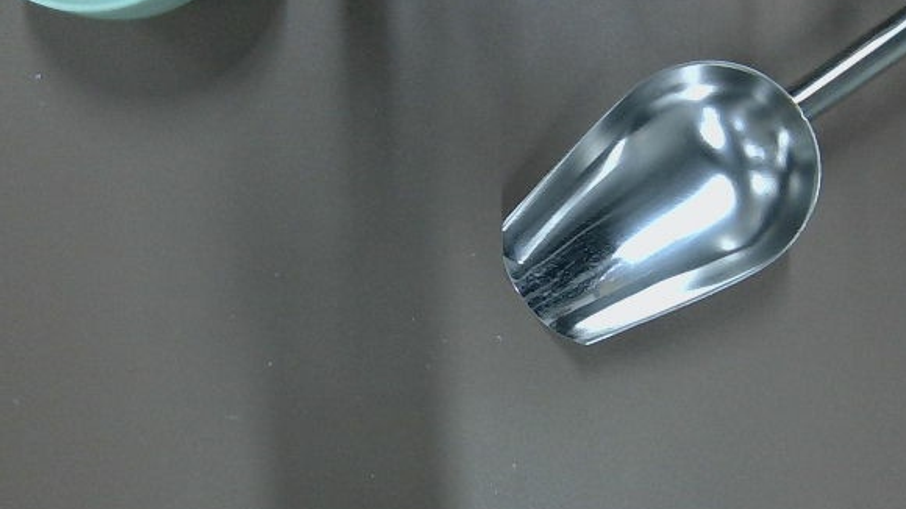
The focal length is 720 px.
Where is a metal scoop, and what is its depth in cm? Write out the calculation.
Location: (689, 188)
Edge pixels: (720, 62), (802, 227)
Apparent span = √((802 - 720)² + (227 - 62)²) = 184 px
Actual span ≈ 7.9 cm
Distance from the camera = focal length · actual span / apparent span = 720 · 7.9 / 184 = 30.9 cm
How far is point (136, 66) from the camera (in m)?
0.359
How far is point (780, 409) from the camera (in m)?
0.343
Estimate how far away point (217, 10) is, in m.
0.358
